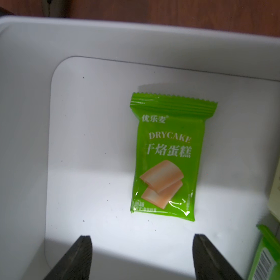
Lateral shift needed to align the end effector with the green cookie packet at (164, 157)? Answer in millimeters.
right: 13 mm
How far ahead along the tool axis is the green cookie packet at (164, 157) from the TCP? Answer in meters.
0.041 m
